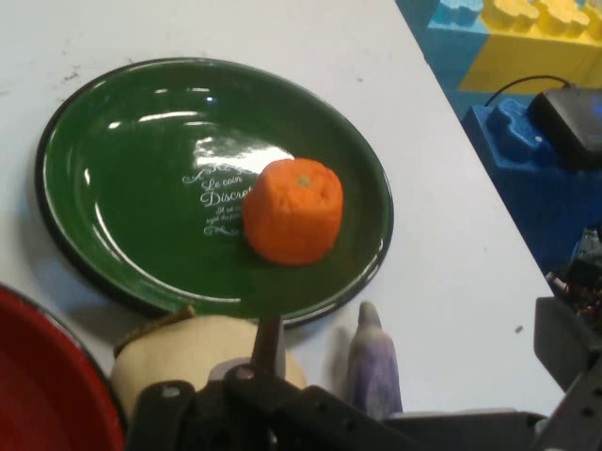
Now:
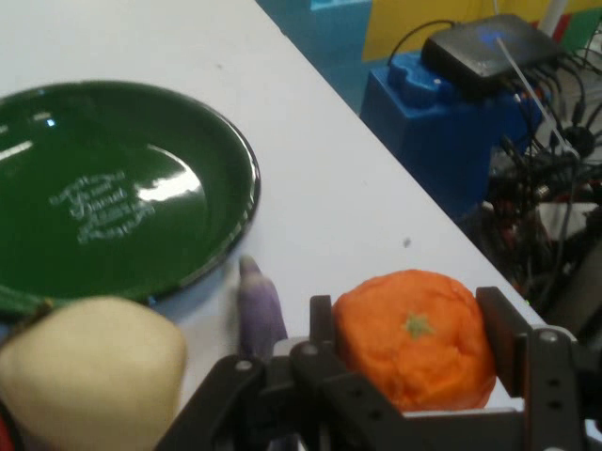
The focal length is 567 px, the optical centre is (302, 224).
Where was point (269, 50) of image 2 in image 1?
[412, 75]
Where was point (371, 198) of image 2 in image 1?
[488, 268]
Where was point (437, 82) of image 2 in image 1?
[538, 140]
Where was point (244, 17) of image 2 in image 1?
[392, 32]
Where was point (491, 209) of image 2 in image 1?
[563, 288]
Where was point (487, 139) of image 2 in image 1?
[565, 209]
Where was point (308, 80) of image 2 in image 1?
[445, 119]
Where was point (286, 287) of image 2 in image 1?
[392, 341]
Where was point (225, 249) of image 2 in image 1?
[349, 289]
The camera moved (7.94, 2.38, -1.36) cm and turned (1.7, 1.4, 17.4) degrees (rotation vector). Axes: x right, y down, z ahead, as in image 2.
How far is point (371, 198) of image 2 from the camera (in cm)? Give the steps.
In image 1: (488, 268)
Lens distortion: small
With the camera's turn undone = (488, 268) rotated by (-1.7, -1.4, -17.4) degrees = (480, 229)
Parallax in x = 480 - 371 = 109 px
Pixels from centre = 480 - 302 = 178 px
Depth = (focal length * move right - pixels from centre * move ahead) / parallax = (567 * 7.94 - 178 * (-1.36)) / 109 = (4501.98 - (-242.08)) / 109 = 4744.06 / 109 = 43.5 cm
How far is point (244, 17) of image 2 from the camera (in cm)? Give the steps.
In image 1: (392, 32)
Lens distortion: small
With the camera's turn undone = (392, 32) rotated by (-1.7, -1.4, -17.4) degrees = (319, 35)
Parallax in x = 319 - 244 = 75 px
Pixels from centre = 319 - 302 = 17 px
Depth = (focal length * move right - pixels from centre * move ahead) / parallax = (567 * 7.94 - 17 * (-1.36)) / 75 = (4501.98 - (-23.12)) / 75 = 4525.1 / 75 = 60.3 cm
